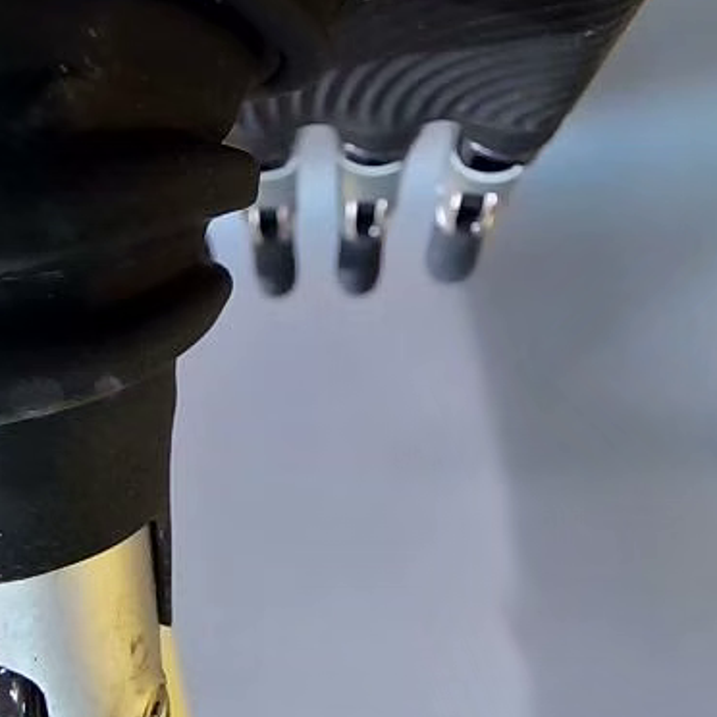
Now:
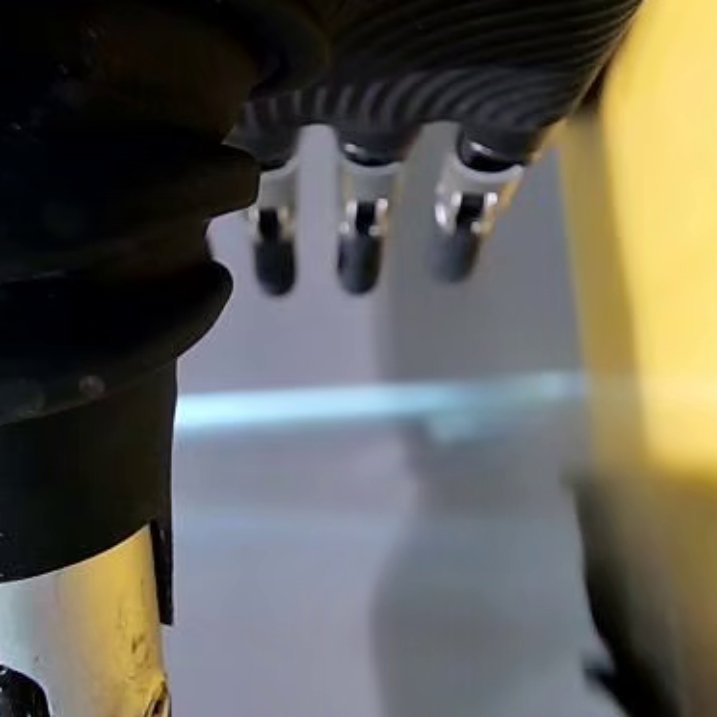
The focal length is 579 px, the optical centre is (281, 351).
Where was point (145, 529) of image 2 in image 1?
on the gripper
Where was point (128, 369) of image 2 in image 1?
on the gripper
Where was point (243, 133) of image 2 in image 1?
on the gripper
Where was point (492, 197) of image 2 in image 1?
on the gripper
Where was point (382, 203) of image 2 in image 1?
on the gripper
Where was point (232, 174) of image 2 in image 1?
on the gripper
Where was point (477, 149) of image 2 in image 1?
on the gripper
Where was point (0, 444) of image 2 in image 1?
on the gripper
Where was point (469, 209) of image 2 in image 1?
on the gripper
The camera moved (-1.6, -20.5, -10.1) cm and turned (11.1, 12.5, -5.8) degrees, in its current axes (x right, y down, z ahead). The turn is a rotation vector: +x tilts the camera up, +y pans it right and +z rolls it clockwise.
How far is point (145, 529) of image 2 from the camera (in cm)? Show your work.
In image 1: it moves with the camera, so can't triangulate
Estimated depth ~ 8.5 cm
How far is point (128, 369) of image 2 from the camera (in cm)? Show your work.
In image 1: it moves with the camera, so can't triangulate
Estimated depth ~ 6.2 cm
